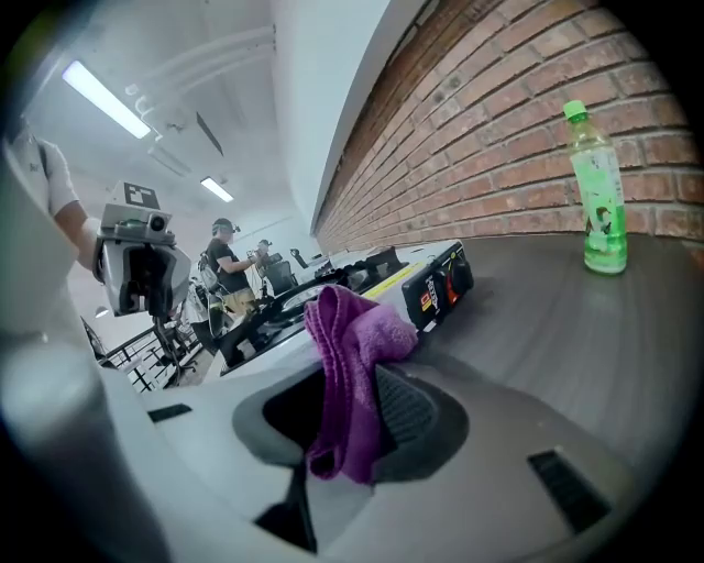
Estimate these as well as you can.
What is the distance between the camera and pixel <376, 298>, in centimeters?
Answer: 13.7 cm
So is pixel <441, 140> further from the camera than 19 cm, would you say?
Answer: yes
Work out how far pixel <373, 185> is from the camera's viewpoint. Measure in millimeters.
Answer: 868 mm
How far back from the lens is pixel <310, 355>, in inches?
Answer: 4.4 in
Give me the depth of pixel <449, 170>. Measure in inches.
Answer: 16.8 in
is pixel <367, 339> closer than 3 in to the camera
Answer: no
